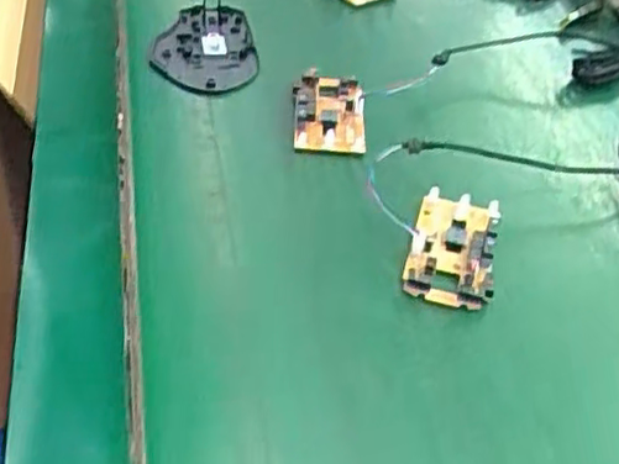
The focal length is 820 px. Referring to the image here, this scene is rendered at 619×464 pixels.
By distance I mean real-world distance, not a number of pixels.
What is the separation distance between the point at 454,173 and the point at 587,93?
19.0cm

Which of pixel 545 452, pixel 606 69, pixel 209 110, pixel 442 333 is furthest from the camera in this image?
pixel 606 69

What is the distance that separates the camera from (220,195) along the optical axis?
0.48 meters

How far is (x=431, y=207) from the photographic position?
488mm

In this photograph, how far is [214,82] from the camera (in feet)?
1.86

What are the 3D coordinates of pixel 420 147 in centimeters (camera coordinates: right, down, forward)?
(6.5, -5.0, 48.5)

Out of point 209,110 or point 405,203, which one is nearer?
point 405,203

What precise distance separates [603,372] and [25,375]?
286 mm

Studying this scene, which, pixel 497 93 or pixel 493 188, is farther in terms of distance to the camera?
pixel 497 93

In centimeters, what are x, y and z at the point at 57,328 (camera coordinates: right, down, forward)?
(-12.8, 4.9, 41.4)

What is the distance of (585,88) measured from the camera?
620 millimetres

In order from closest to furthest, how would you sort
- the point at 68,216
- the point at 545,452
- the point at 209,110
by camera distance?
1. the point at 545,452
2. the point at 68,216
3. the point at 209,110

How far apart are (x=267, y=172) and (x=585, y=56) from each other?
27.9 cm

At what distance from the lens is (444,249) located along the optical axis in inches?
17.96

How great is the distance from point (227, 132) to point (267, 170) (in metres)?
0.05

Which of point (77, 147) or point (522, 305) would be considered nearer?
point (522, 305)

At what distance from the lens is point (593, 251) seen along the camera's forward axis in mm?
491

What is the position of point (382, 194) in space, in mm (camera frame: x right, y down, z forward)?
(42, -22, 481)

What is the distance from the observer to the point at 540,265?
47.0cm

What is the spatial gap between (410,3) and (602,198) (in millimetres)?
263

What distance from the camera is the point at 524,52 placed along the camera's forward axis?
0.63 m

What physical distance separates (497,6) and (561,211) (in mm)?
283

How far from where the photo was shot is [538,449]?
37.7 centimetres
